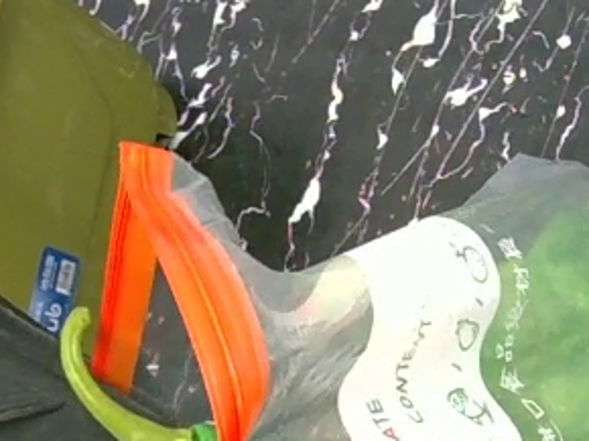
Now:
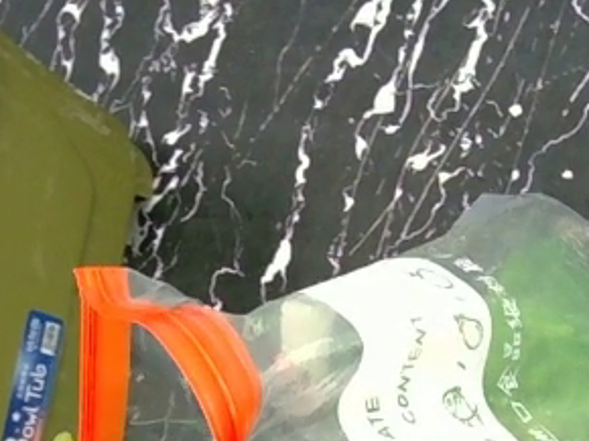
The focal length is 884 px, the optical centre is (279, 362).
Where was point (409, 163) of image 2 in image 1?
[447, 98]
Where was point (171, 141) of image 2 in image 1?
[200, 74]
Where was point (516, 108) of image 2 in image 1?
[565, 40]
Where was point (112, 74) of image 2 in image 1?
[142, 5]
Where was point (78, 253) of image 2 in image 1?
[96, 191]
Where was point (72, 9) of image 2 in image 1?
out of view
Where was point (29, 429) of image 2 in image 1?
hidden
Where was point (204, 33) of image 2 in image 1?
out of view
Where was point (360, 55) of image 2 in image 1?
out of view
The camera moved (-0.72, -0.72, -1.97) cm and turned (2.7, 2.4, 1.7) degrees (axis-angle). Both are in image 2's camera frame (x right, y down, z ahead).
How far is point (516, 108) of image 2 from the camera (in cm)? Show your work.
Match in image 1: (565, 40)
Lens distortion: small
Without the rotation = (565, 40) rotated by (-2.7, -2.4, -1.7) degrees = (512, 82)
Disparity in y = 82 - 108 = -26 px
Pixels from centre = 82 - 362 = -280 px
Depth = (focal length * move down - pixels from centre * move ahead) / disparity = (884 * (-0.72) - (-280) * (-1.97)) / (-26) = (-636.48 - 551.6) / (-26) = -1188.08 / (-26) = 45.7 cm
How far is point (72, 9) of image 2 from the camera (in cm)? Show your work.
Match in image 1: out of view, so can't triangulate
Estimated depth: about 68.4 cm
